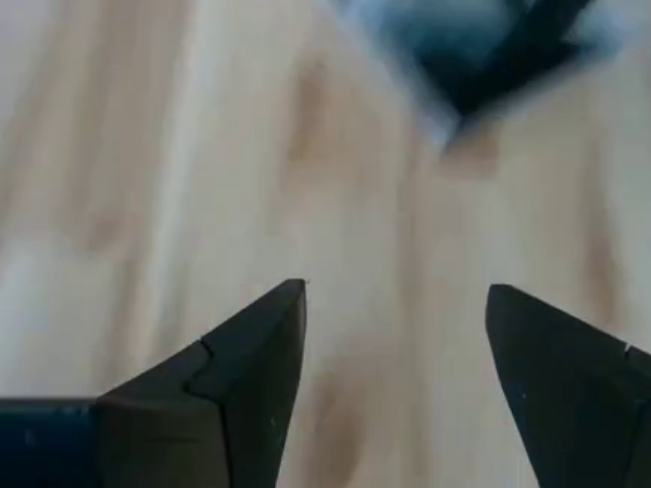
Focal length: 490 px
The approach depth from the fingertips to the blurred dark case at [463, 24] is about 5.8 inches.
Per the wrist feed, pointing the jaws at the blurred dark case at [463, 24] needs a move up.
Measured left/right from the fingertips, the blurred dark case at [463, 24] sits 1.4 inches to the right.
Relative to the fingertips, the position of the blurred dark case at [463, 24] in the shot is higher.
